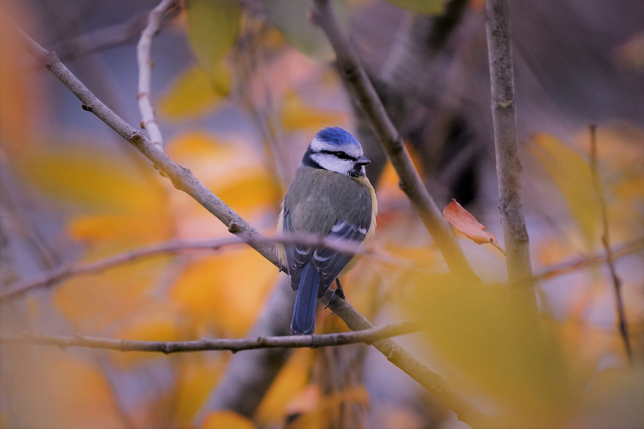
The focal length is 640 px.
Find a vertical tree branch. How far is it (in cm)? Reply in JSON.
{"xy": [608, 250], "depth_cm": 36.1}
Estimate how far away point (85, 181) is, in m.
0.518
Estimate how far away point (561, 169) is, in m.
0.401
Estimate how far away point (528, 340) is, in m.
0.245
